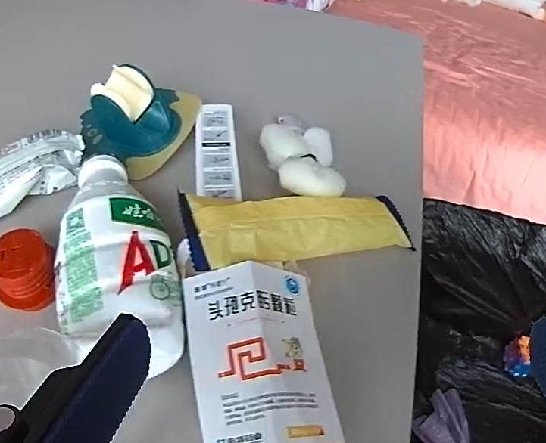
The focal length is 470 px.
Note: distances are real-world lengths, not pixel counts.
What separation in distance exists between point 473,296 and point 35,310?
445 millimetres

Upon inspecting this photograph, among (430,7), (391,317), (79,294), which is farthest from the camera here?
(430,7)

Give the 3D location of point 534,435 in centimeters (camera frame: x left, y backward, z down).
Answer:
(-30.9, -46.5, 27.1)

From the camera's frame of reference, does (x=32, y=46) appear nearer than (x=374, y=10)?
Yes

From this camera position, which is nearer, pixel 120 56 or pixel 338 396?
pixel 338 396

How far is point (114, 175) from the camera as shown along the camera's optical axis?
27.0 centimetres

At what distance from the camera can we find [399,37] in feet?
1.637

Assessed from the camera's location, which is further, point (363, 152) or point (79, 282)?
point (363, 152)

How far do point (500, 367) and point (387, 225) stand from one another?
37.8 centimetres

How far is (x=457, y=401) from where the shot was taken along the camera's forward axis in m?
0.491

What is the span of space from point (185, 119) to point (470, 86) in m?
0.901

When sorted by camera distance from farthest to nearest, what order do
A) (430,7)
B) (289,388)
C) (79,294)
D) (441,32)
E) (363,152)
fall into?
(430,7)
(441,32)
(363,152)
(79,294)
(289,388)

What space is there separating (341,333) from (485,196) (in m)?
0.850

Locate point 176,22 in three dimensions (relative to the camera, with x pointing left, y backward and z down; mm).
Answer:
(111, -473, -215)

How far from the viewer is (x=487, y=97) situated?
987 millimetres

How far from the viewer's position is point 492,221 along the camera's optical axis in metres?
0.437

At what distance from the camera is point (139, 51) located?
427 millimetres

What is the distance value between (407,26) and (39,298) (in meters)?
1.231

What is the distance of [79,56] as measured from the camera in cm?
41.4

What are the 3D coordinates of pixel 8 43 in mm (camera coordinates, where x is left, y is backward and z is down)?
(300, -431, -188)

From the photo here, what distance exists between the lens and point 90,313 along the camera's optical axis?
0.676 feet

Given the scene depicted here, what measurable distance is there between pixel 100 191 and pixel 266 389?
0.461 ft

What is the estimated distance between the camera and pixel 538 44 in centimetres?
125.4
